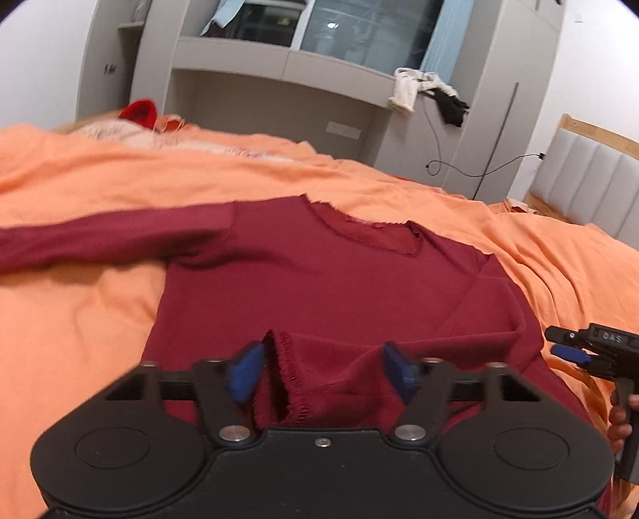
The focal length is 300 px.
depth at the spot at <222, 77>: 1.77 meters
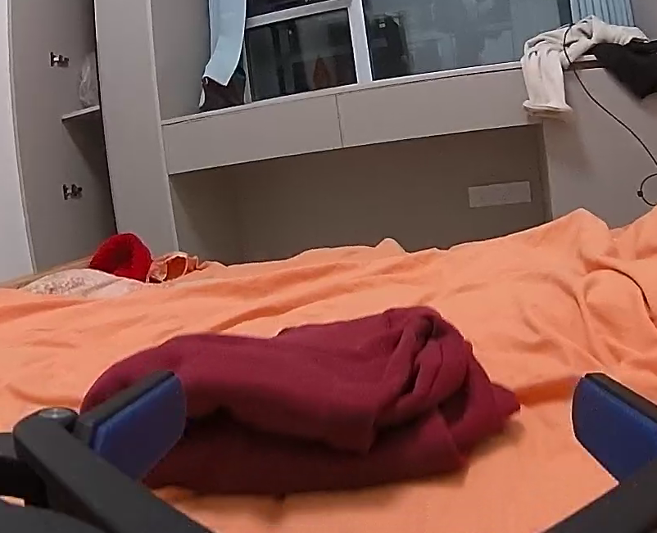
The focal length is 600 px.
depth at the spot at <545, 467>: 0.28 meters
